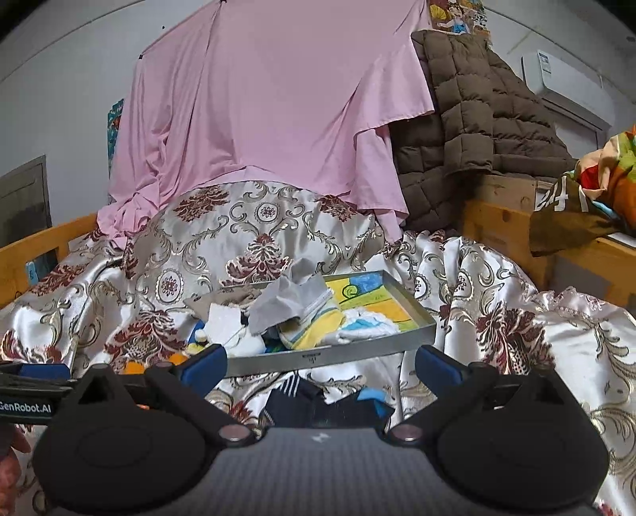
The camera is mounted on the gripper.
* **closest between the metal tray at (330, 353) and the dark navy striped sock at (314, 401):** the dark navy striped sock
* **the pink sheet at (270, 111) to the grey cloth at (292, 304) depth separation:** 21.9 in
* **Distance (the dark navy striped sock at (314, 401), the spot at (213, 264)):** 17.3 in
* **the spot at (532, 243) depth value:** 17.1 in
